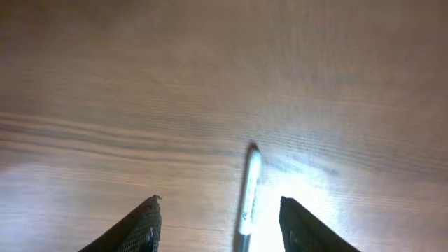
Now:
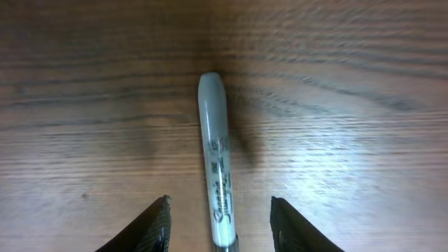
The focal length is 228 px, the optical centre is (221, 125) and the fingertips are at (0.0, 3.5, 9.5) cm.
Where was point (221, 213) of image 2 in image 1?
[247, 215]
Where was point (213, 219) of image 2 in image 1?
[242, 217]
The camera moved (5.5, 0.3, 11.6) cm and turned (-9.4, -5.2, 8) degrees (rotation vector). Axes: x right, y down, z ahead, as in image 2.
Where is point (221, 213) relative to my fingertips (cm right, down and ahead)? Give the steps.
Same point in image 1: (247, 215)
Lens distortion: small
With the camera's turn undone = (247, 215) rotated by (9.4, 5.2, -8) degrees = (276, 170)
Disparity in x = 276 − 221 = 55 px
Pixels from centre = 276 − 221 = 55 px
Depth = (focal length × move right − pixels from centre × move ahead) / disparity = (228 × 5.5 − 55 × 11.6) / 55 = (1254 − 638) / 55 = 616 / 55 = 11.2 cm
Right of the camera = (x − centre x) × depth / focal length = (221 − 221) × 11.2 / 228 = 0.0 cm
Down from the camera = (y − centre y) × depth / focal length = (213 − 125) × 11.2 / 228 = 4.3 cm
Offset = (right, down, depth) − fingertips = (0.0, 4.3, 11.2) − (0.0, 3.5, 9.5) = (0.0, 0.8, 1.7) cm
Between the fingers? maybe
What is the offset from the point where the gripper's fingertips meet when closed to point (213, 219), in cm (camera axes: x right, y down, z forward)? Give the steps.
Same point in image 1: (242, 217)
Lens distortion: small
With the camera's turn undone = (242, 217) rotated by (9.4, 5.2, -8) degrees = (271, 172)
Disparity in x = 271 − 213 = 58 px
Pixels from centre = 271 − 221 = 50 px
Depth = (focal length × move right − pixels from centre × move ahead) / disparity = (228 × 5.5 − 50 × 11.6) / 58 = (1254 − 580) / 58 = 674 / 58 = 11.6 cm
Right of the camera = (x − centre x) × depth / focal length = (213 − 221) × 11.6 / 228 = -0.4 cm
Down from the camera = (y − centre y) × depth / focal length = (219 − 125) × 11.6 / 228 = 4.8 cm
Offset = (right, down, depth) − fingertips = (-0.4, 4.8, 11.6) − (0.0, 3.5, 9.5) = (-0.4, 1.3, 2.1) cm
Between the fingers? no
